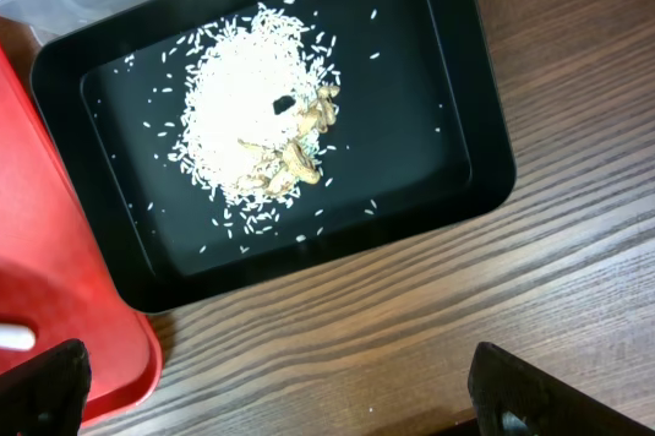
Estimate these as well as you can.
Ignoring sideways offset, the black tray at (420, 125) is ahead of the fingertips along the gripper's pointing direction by 20 cm.
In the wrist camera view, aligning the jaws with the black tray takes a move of 10 cm right and 1 cm up.
